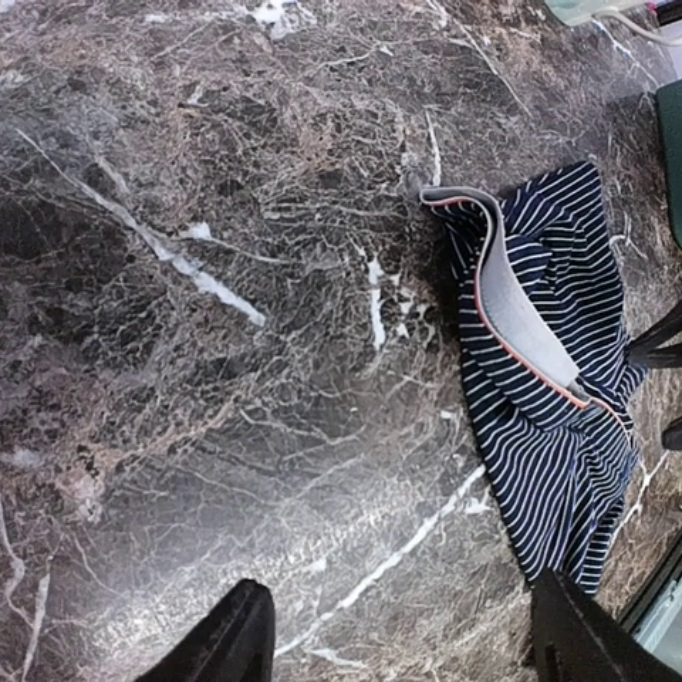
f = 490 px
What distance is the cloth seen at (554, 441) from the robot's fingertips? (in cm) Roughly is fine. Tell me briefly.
Straight-line range from the fingertips to the cloth: 21 cm.
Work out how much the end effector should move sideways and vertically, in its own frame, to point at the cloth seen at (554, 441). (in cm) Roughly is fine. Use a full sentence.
The alignment correction needed for the cloth seen at (554, 441) in the gripper's own frame is 9 cm to the right and 8 cm down.
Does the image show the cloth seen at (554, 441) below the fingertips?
No.
